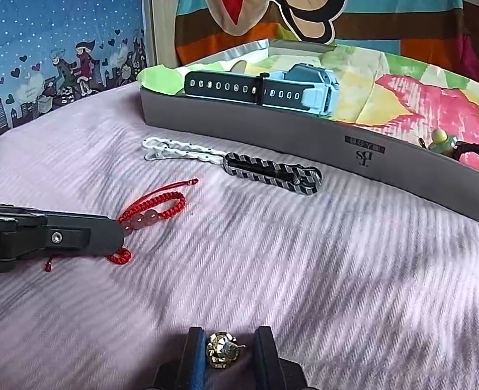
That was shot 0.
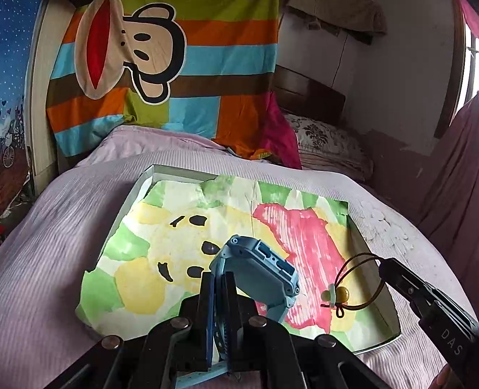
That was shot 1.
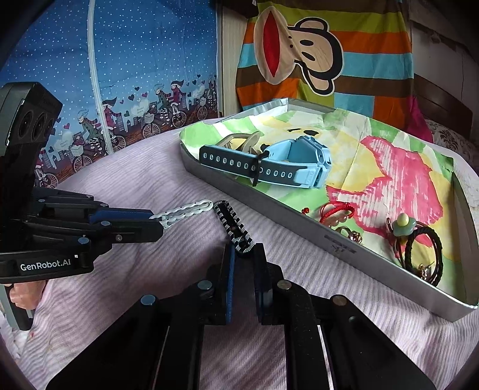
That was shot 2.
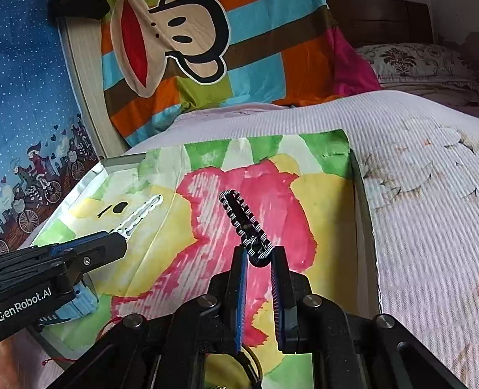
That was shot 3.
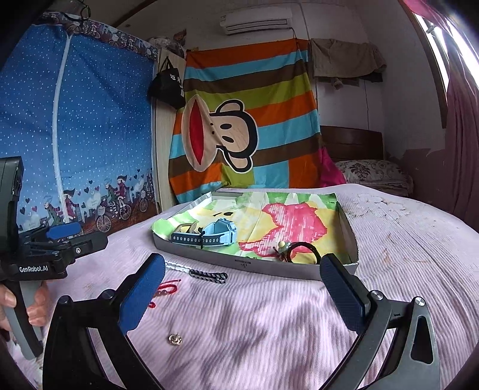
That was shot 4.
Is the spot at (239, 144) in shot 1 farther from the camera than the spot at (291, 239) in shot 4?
yes
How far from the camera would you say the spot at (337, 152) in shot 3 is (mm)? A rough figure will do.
209
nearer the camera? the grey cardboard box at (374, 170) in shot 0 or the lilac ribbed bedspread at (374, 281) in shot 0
lilac ribbed bedspread
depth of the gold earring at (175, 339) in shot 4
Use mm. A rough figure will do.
149
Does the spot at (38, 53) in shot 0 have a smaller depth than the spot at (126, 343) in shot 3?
no
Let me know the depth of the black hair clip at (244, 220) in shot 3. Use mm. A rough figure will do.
136
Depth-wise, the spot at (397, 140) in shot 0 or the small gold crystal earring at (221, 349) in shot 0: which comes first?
small gold crystal earring at (221, 349) in shot 0
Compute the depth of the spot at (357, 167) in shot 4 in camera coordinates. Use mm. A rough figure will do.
1066
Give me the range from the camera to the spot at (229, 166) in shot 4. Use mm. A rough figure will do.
1394
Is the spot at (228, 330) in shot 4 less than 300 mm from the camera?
yes
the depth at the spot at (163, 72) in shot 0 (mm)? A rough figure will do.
262
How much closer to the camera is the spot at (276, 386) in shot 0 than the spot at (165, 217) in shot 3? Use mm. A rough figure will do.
172
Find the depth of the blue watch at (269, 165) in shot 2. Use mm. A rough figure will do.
128
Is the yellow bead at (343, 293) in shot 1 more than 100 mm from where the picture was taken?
yes
